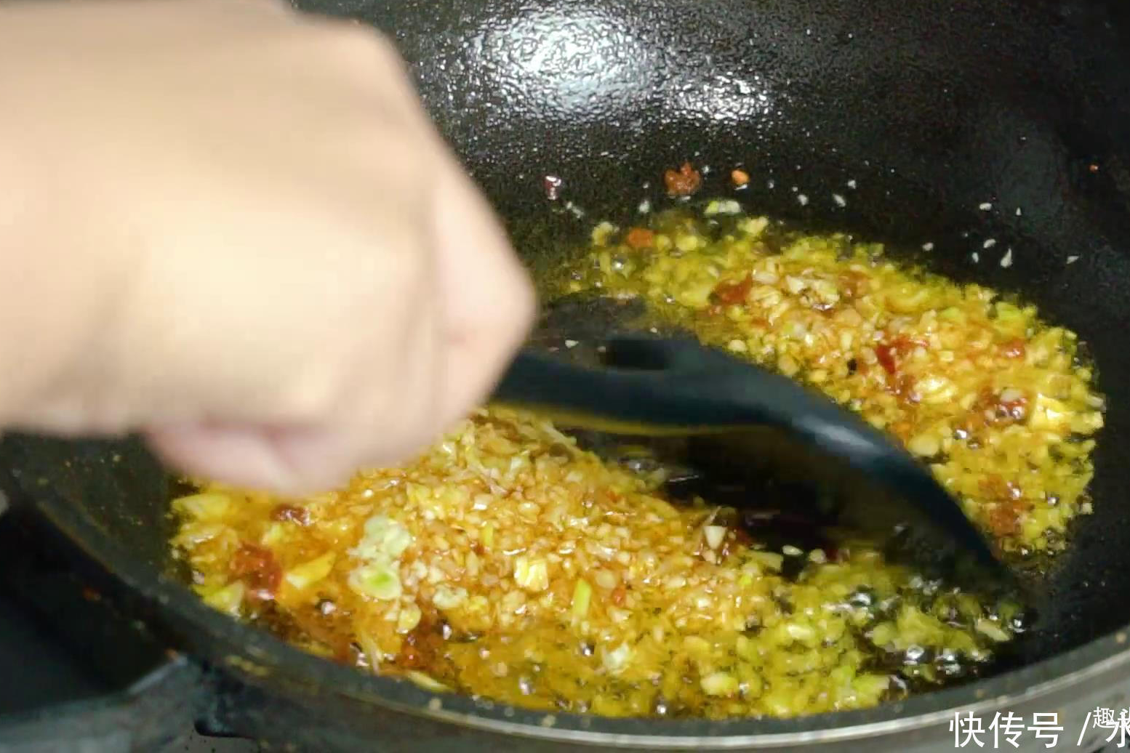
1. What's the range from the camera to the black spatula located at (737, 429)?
The black spatula located at (737, 429) lies at roughly 443 millimeters from the camera.
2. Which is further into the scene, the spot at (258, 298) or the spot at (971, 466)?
Of the pair the spot at (258, 298) and the spot at (971, 466), the one farther out is the spot at (971, 466).
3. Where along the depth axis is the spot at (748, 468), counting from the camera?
The distance from the camera to the spot at (748, 468) comes out to 449 millimeters.
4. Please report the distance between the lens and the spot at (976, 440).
In this image, the depth of the spot at (976, 440) is roughly 475 millimeters.
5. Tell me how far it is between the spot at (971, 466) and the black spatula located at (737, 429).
Going straight from the spot at (971, 466) to the black spatula located at (737, 429) covers 69 millimeters.
